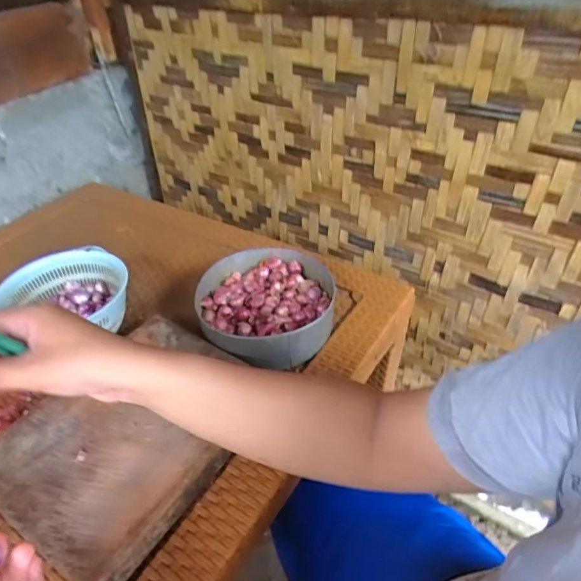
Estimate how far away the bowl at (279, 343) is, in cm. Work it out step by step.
Edges: (193, 306), (334, 306)
Physical span: about 20.2 cm
Span in pixels = 334 - 193 = 141 px
Focal length: about 460 px
Distance from the camera = focal length * physical span / span in pixels = 460 * 20.2 / 141 = 65.9 cm
